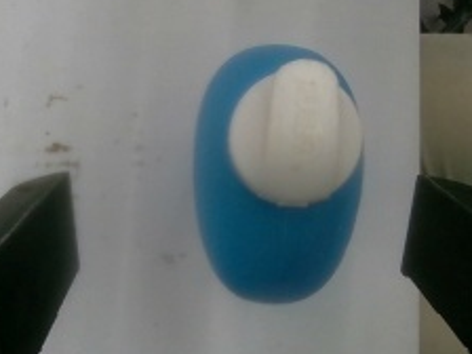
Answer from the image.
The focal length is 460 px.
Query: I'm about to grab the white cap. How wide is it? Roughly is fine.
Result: Something like 32mm.
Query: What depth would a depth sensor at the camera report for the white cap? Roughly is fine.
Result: The white cap sits about 103mm away.
